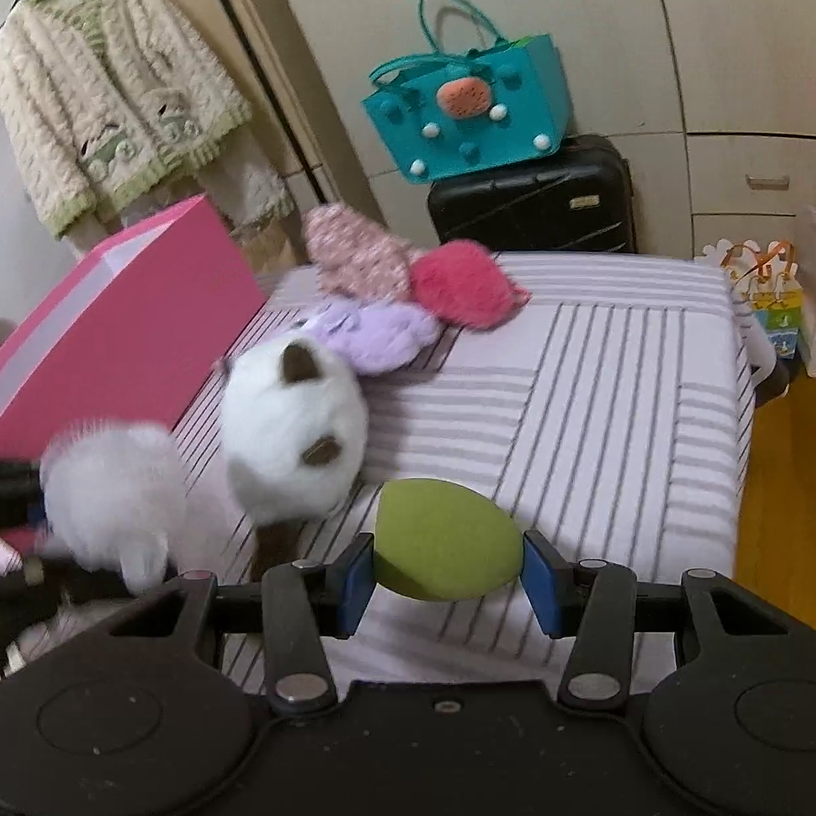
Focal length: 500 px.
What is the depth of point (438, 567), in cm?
14.2
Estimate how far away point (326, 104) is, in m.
1.03
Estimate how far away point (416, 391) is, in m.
0.26
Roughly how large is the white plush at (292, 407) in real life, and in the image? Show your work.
True size ~ 7.8 cm
Edge pixels: (282, 334), (307, 518)
Apparent size = sqrt((307 - 282)**2 + (518 - 334)**2) = 186 px
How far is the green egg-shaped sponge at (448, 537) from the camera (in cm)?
15.3
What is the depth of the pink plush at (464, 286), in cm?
27.8
